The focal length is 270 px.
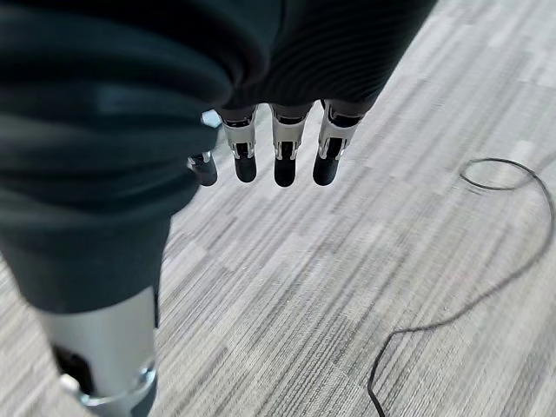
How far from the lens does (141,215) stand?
0.051m

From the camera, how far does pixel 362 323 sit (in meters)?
0.537

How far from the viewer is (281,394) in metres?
0.524

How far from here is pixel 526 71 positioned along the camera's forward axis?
70.1 centimetres

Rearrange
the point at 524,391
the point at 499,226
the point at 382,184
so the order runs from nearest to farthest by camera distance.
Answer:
the point at 524,391, the point at 499,226, the point at 382,184

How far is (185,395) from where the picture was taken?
58.1cm

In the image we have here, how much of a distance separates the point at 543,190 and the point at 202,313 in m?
0.774

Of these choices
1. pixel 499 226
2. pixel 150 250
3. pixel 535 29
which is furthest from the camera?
pixel 535 29

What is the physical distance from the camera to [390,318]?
0.525 meters

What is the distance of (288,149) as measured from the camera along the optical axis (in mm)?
172

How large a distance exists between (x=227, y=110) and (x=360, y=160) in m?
0.685

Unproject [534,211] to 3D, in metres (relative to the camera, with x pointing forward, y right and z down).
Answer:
(0.536, 0.530, -0.022)

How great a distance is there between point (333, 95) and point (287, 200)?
65.5cm

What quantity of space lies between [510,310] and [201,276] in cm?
63.6

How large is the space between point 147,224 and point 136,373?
0.038 m

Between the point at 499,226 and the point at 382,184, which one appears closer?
the point at 499,226

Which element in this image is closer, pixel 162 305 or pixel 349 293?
pixel 349 293

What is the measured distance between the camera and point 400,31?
0.066 meters

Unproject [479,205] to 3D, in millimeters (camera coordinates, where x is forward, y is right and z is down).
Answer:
(576, 448, -37)

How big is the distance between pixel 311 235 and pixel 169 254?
40.6 centimetres

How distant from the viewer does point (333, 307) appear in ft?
1.863

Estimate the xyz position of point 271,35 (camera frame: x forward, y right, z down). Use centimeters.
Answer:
(5.8, 0.1, -4.0)

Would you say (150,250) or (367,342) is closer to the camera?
(150,250)
